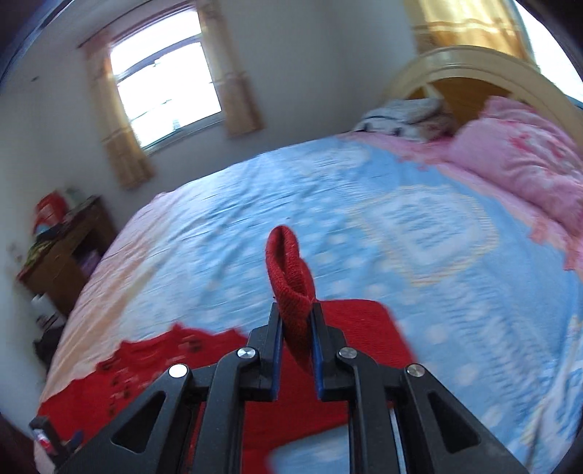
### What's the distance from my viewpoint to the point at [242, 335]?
32.2 cm

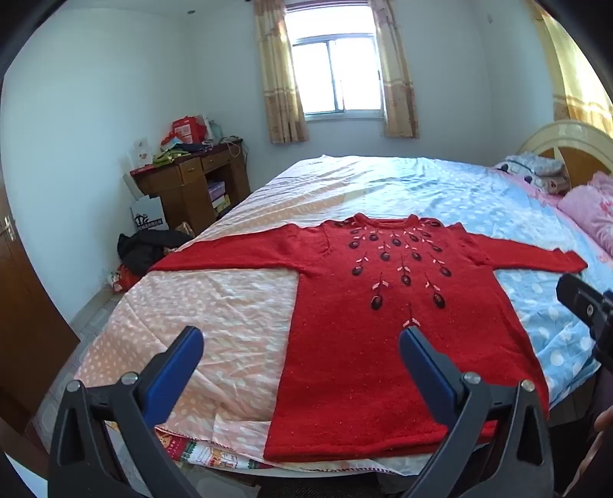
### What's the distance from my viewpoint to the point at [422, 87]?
161.7 cm

